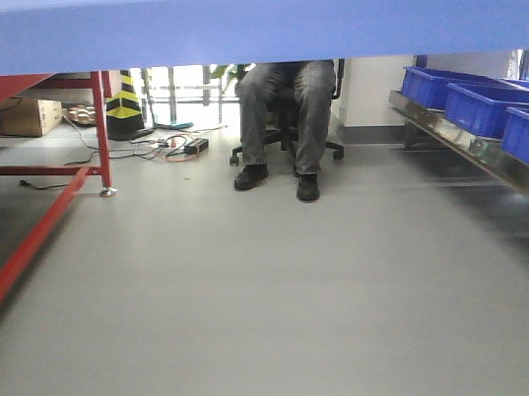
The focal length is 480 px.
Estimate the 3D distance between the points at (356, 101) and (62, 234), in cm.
190.0
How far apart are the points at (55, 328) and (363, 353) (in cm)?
91.4
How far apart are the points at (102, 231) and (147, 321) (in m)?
0.697
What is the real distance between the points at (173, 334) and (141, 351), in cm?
11.8
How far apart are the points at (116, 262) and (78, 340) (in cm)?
43.1
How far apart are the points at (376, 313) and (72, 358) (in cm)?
92.8
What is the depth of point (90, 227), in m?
2.145
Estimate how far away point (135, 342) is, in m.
1.429
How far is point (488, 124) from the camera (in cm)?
186.6
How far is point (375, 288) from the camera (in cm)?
164.9
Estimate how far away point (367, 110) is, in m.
2.943
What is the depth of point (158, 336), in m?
1.446
